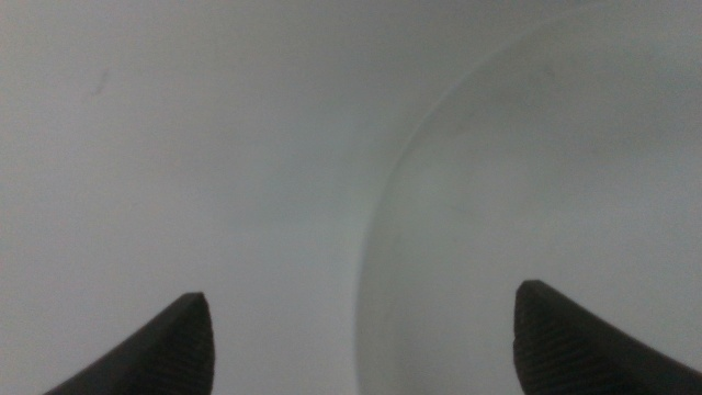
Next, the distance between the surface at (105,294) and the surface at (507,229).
12.8cm
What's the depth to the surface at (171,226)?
15.9cm
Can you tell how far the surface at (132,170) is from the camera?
15.9cm
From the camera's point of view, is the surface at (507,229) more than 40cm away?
Nope
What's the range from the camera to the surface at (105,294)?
15.6cm
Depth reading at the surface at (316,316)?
15.8cm
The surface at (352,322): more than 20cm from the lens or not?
Nope
